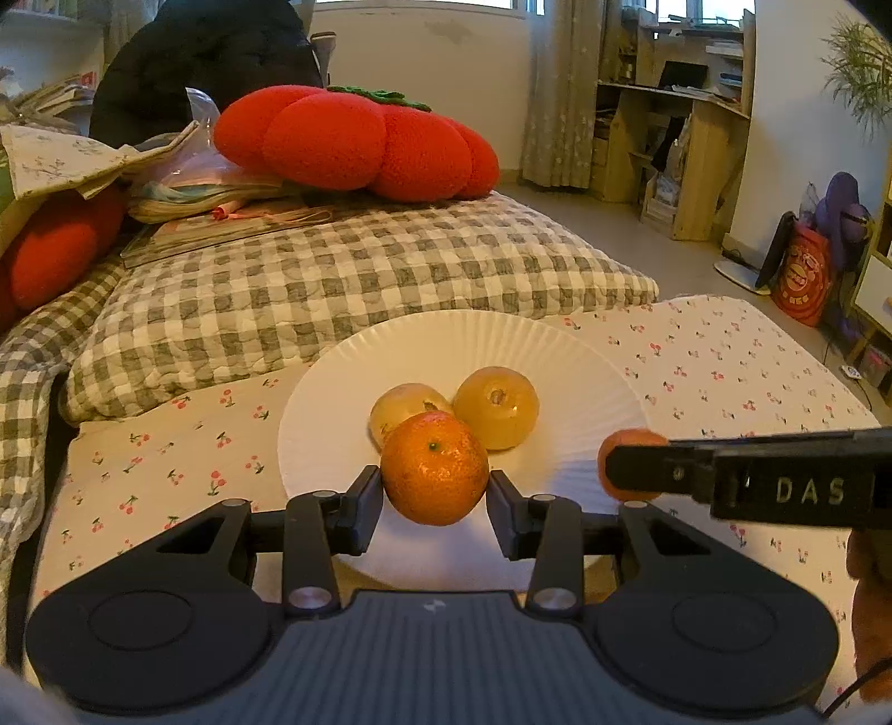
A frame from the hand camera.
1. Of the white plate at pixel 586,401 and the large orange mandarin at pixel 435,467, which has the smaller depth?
The large orange mandarin.
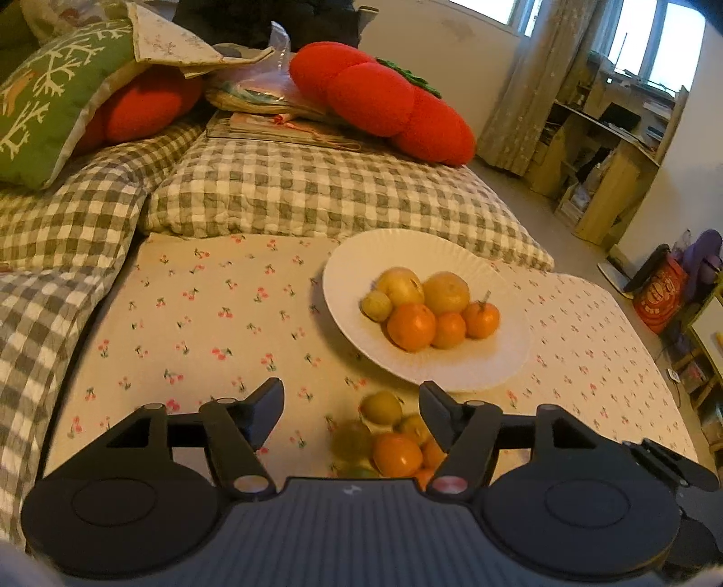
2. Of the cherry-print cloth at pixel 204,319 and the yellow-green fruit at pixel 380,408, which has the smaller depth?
The yellow-green fruit.
